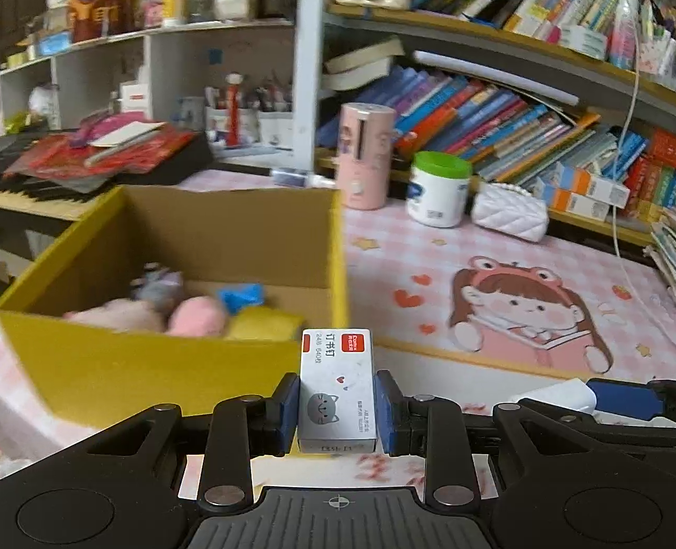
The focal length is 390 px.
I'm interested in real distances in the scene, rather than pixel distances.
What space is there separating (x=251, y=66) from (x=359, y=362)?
1.013 m

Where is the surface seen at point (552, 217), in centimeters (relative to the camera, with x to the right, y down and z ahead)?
(39.8, -10.8, 64.5)

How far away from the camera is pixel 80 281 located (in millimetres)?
305

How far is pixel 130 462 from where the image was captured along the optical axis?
0.063 meters

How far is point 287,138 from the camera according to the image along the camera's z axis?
34.72 inches

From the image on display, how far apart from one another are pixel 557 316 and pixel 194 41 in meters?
1.047

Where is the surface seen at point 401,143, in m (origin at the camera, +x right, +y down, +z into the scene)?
(0.125, -0.259, 0.734)

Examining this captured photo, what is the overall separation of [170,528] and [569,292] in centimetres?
56.6

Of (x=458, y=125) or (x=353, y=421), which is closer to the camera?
(x=353, y=421)

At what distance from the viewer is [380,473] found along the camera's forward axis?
261mm

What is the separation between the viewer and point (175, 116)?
875mm

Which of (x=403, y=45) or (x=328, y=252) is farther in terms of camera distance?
(x=403, y=45)

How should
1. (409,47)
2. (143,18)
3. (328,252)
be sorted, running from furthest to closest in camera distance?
(143,18)
(409,47)
(328,252)

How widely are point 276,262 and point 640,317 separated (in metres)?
0.522

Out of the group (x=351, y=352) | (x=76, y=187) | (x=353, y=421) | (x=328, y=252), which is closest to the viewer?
(x=353, y=421)

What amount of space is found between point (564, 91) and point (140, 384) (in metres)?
0.835

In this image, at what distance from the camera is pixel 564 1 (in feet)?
1.617

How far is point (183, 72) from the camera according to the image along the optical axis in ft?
2.857

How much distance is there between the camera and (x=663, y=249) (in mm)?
502

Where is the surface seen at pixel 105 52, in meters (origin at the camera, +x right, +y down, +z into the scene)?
(-0.751, -0.725, 0.952)

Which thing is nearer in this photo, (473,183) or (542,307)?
(542,307)

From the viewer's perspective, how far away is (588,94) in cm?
61.5

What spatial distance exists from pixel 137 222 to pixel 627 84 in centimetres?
84.4
